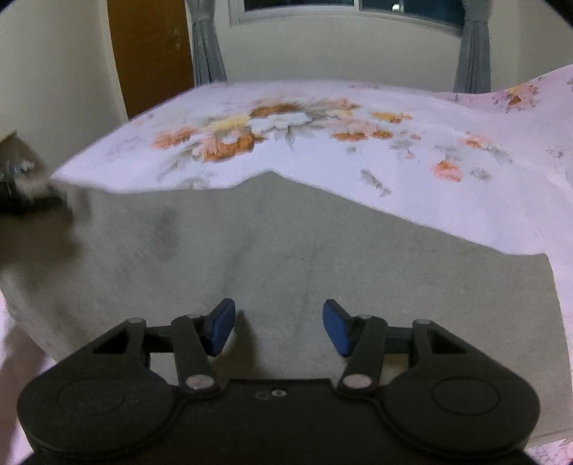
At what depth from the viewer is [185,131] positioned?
0.540 meters

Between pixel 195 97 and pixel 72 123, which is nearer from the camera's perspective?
pixel 195 97

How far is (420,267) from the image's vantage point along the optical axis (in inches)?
7.63

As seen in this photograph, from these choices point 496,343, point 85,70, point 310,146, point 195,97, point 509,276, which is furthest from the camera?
point 85,70

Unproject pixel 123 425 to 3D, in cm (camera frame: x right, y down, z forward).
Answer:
(-3.2, 3.6, 3.7)

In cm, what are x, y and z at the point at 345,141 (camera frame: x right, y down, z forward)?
(10.4, -17.2, 40.8)

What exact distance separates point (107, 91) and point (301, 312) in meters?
2.764

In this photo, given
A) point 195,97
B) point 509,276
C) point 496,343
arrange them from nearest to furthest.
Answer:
point 496,343, point 509,276, point 195,97

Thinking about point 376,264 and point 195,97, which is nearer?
point 376,264

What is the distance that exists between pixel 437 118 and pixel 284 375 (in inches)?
26.99

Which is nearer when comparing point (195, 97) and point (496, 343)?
point (496, 343)

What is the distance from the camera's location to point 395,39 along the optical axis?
1251 millimetres

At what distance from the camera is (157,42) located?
5.010 feet

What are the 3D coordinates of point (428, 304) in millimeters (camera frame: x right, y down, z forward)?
(107, 43, 170)

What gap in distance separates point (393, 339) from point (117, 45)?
2813 mm

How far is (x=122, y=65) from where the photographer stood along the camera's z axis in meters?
1.699

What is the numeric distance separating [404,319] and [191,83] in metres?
2.221

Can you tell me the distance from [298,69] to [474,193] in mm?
1712

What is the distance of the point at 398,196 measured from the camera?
291 mm

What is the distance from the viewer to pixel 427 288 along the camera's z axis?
18.0 cm

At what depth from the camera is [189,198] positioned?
291 millimetres

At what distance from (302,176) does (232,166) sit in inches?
4.37

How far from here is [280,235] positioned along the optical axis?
0.232 metres
